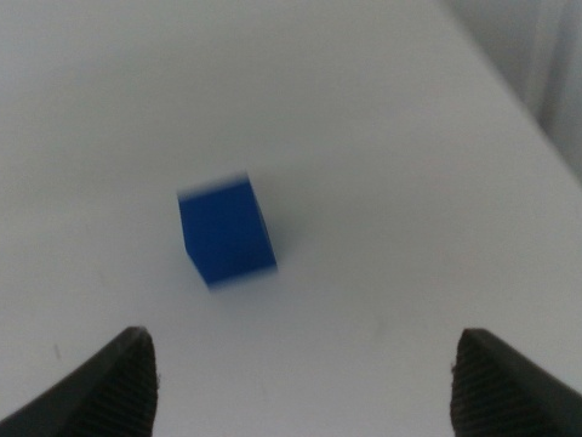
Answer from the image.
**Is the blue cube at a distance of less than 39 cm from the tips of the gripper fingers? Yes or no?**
yes

